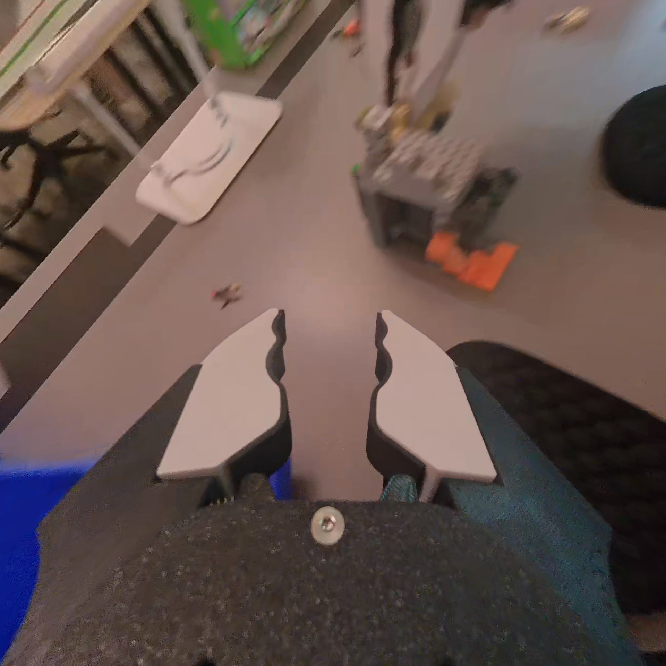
The distance between the lens and the spot at pixel (598, 454) is 7.4 in.
The spot at pixel (584, 360) lies at roughly 8.8 in from the camera.
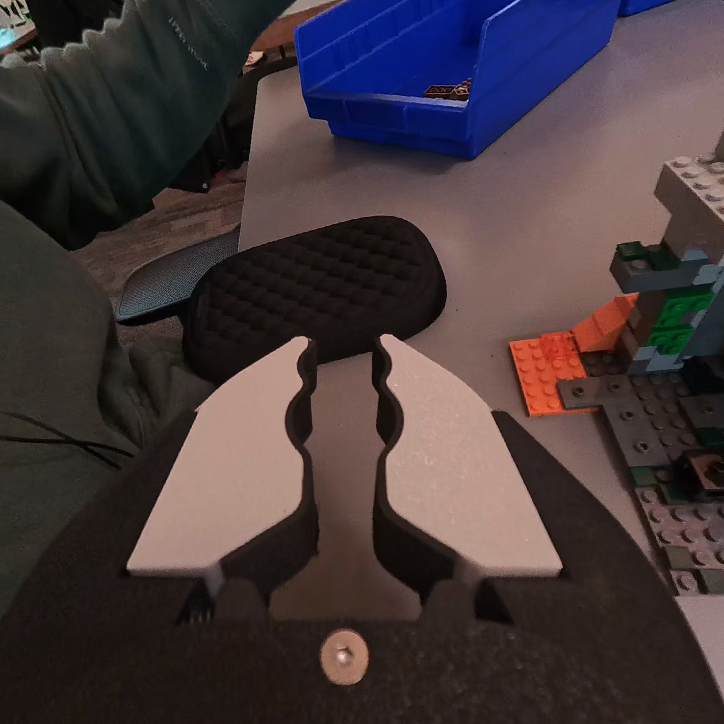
The distance between the lens and the spot at pixel (446, 179) is 14.5 in.
The spot at pixel (127, 35) lies at roughly 12.4 in from the camera.
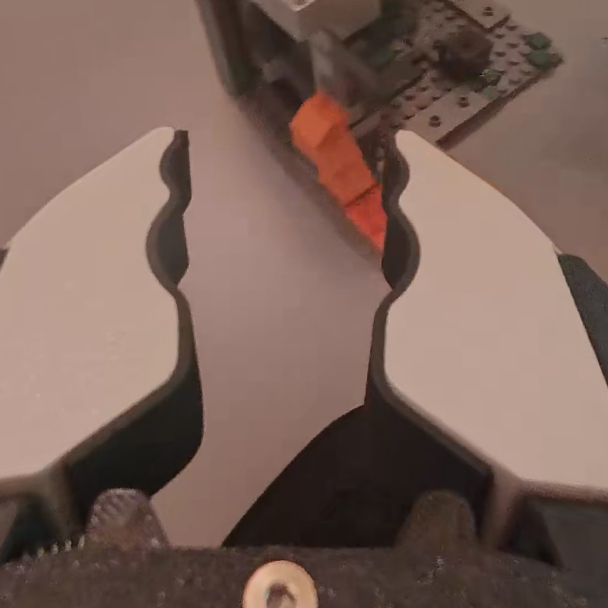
The distance between the lens and the spot at pixel (36, 106) is 11.1 in.
The spot at pixel (127, 427) lies at roughly 2.8 in from the camera.
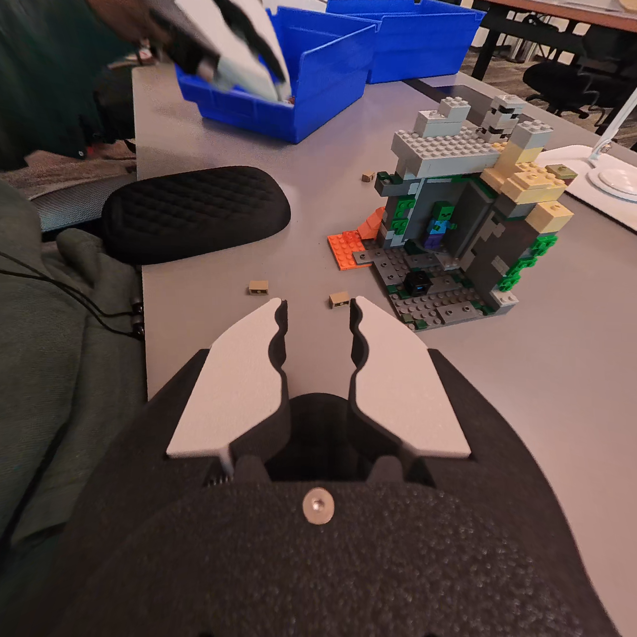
The distance between the lens and the spot at pixel (478, 393) is 3.0 in.
The spot at pixel (186, 147) lies at roughly 15.2 in from the camera.
